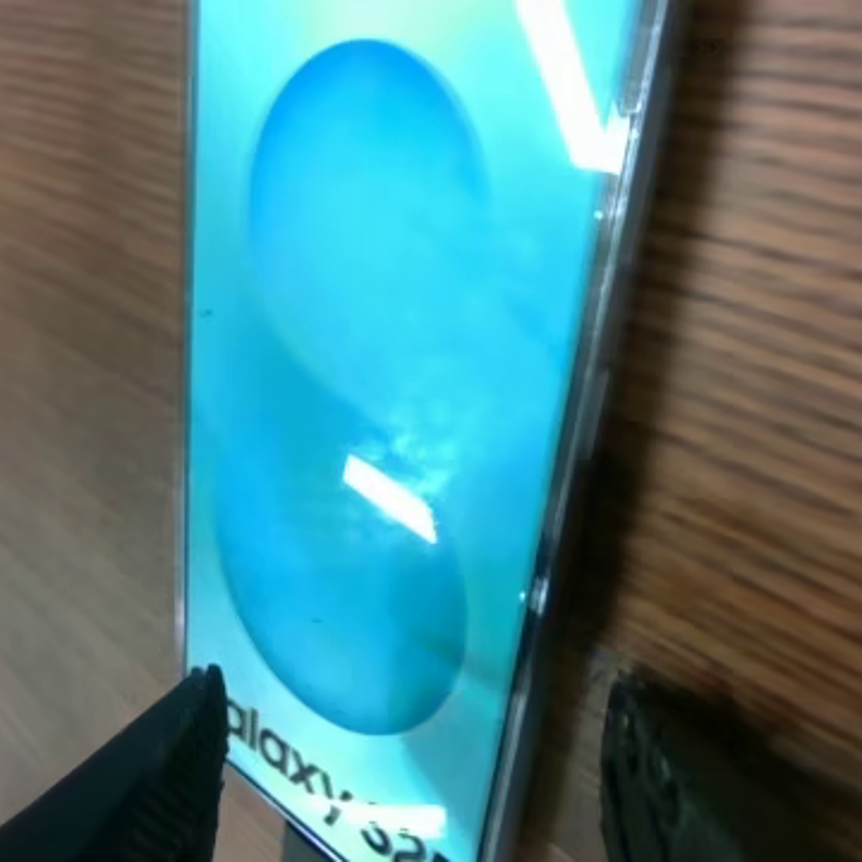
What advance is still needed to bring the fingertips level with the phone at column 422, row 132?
1.7cm
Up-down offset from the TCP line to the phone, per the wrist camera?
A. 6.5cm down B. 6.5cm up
B
